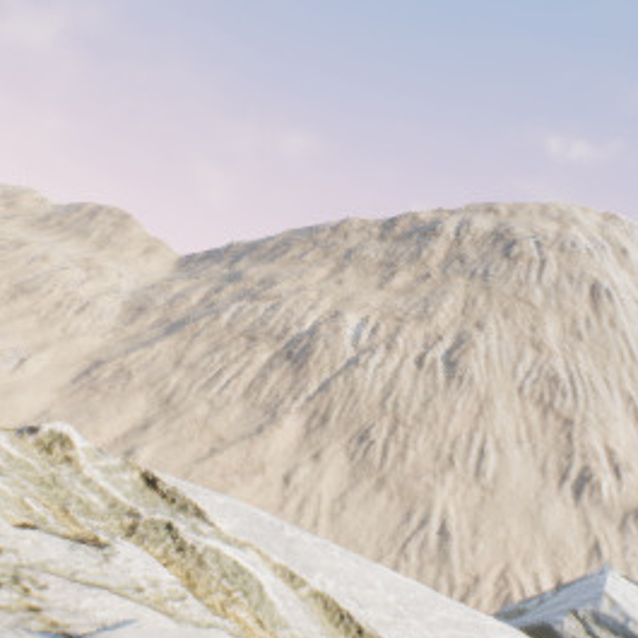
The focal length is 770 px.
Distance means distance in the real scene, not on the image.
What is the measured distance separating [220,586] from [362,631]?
11.1 feet

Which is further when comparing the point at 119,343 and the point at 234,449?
the point at 119,343

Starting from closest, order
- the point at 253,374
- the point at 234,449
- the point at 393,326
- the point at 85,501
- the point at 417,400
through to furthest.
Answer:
1. the point at 85,501
2. the point at 234,449
3. the point at 417,400
4. the point at 253,374
5. the point at 393,326

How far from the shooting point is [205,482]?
52.4 meters

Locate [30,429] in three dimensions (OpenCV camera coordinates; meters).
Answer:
(-6.74, 2.52, 18.74)

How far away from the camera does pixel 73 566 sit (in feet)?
48.5

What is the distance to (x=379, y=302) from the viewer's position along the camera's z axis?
259 feet

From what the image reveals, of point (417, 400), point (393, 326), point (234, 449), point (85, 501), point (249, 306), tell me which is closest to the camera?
point (85, 501)

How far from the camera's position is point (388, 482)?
54.1m

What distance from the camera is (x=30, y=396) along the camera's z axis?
208 ft

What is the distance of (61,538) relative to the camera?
1537 centimetres

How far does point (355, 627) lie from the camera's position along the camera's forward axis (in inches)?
705

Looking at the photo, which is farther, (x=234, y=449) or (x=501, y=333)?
(x=501, y=333)

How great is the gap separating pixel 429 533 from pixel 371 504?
4.50 metres

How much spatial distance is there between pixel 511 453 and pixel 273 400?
1890 cm

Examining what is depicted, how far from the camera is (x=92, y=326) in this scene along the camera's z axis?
8009cm

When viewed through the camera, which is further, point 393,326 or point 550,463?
point 393,326

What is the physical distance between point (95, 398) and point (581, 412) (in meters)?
39.0

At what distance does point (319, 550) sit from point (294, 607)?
2620 millimetres

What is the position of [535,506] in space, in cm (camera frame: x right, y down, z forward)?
(1461, 1233, 5301)

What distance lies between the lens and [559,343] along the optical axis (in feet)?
232

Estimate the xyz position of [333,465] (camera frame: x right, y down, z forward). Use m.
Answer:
(1.15, 10.11, 55.90)

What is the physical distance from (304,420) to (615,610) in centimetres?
3830
